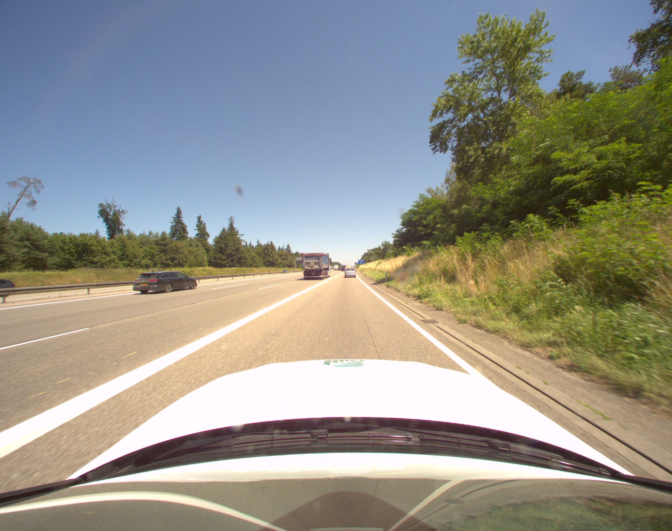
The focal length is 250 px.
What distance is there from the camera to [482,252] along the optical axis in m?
10.1

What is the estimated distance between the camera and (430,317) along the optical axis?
748 cm

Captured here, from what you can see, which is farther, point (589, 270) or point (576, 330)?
point (589, 270)

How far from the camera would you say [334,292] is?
50.5ft

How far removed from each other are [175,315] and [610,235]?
11.7m

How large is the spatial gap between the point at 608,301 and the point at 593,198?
6.30 metres

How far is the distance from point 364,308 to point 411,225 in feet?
116

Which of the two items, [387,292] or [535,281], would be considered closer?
[535,281]

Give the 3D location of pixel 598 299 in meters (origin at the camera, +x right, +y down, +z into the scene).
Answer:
(4.92, 0.67, 4.79)

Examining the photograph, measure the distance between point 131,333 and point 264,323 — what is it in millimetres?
3074

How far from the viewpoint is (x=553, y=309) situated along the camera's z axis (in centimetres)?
528

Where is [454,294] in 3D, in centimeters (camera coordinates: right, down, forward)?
(391, 102, 868)

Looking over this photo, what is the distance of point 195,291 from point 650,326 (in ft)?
66.6

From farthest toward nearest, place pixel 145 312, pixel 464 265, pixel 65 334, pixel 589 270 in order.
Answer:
pixel 464 265, pixel 145 312, pixel 65 334, pixel 589 270

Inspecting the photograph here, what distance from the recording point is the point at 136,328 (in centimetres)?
649

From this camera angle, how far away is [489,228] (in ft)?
43.0

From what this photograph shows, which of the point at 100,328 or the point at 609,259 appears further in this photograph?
the point at 100,328

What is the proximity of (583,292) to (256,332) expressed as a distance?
6916mm

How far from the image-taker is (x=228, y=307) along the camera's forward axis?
32.5ft

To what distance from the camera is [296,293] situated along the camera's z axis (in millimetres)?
14724

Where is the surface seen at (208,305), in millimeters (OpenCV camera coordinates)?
(-5609, 1726, 10642)

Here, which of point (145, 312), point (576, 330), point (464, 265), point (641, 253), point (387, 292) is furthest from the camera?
point (387, 292)

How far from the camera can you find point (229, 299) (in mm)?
12236
